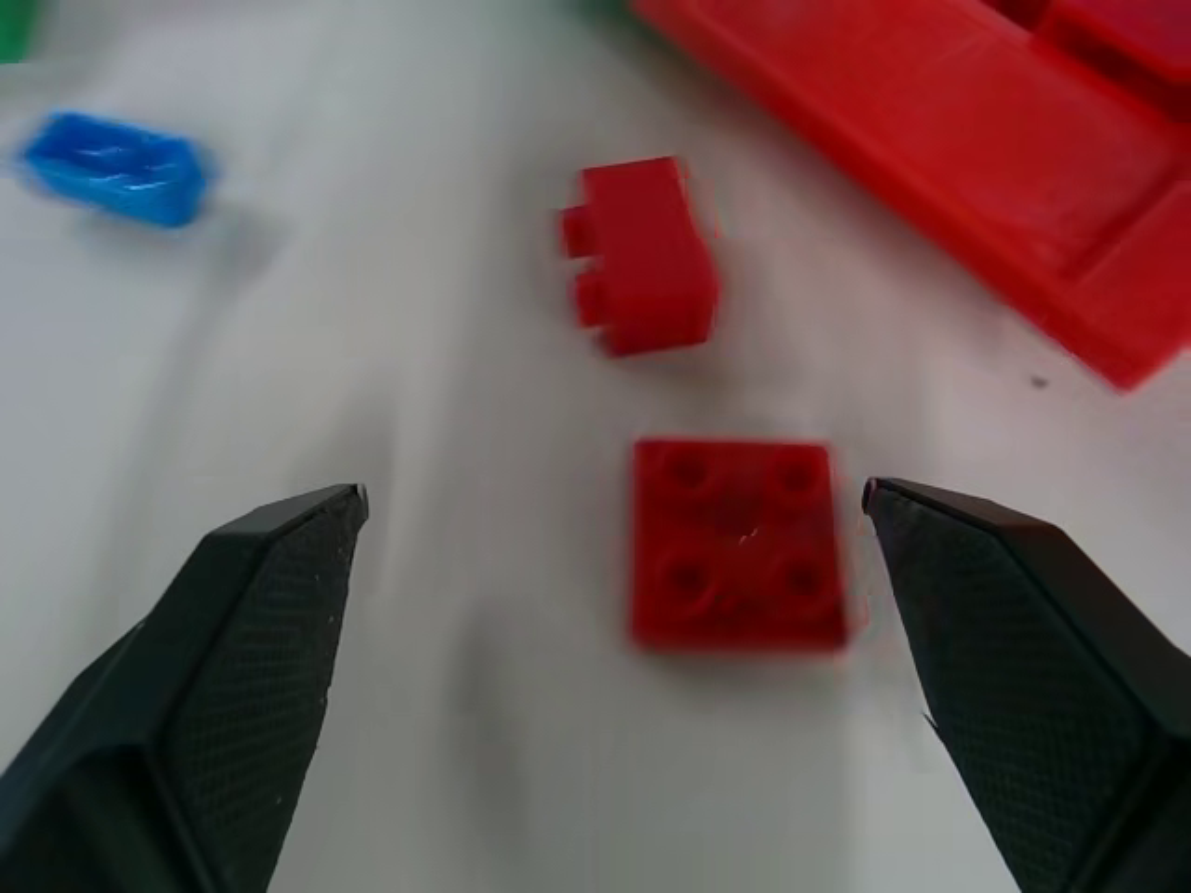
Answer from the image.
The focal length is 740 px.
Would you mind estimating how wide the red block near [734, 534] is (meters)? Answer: 0.030 meters
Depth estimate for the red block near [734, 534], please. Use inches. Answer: 4.4 inches
